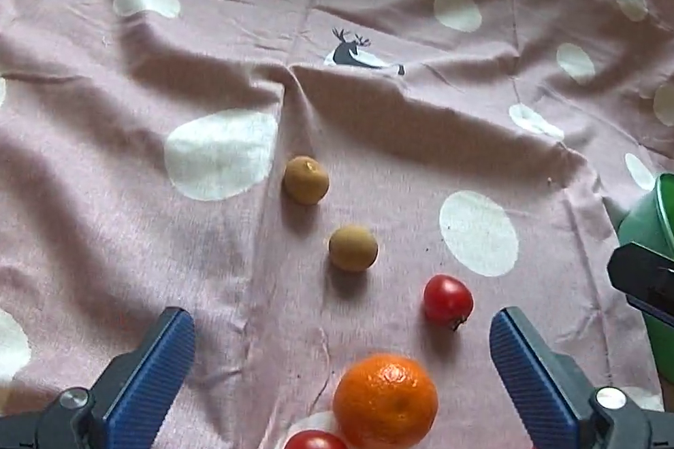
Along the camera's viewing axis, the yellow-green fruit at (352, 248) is 217 mm out.
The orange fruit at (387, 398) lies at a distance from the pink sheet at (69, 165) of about 197 mm.
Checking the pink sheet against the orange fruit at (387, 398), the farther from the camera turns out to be the pink sheet.
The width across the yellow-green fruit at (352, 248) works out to 26 mm.
